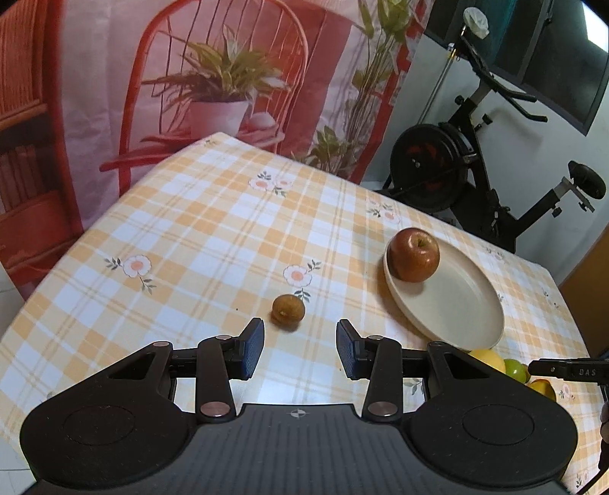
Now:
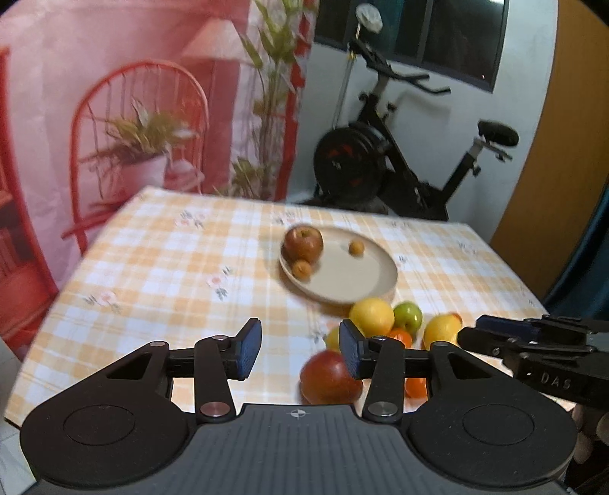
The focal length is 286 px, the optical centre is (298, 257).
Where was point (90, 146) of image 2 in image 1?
[159, 67]
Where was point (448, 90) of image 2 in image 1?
[545, 119]
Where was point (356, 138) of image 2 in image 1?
[443, 141]
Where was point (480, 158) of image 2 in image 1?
[564, 200]
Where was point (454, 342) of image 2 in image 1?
hidden
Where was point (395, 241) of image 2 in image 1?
[492, 271]
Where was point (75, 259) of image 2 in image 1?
[112, 197]
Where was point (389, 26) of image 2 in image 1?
[492, 36]
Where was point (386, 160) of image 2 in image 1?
[469, 172]
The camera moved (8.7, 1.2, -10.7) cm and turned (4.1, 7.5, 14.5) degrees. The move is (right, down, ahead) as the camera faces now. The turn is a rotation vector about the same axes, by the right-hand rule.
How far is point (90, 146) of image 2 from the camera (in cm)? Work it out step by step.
Same point in image 1: (159, 67)
Lens distortion: too large to triangulate
Estimated depth ≈ 45.3 cm
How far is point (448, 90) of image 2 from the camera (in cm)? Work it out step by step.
Same point in image 1: (545, 119)
Lens distortion: too large to triangulate
Estimated depth ≈ 114.1 cm
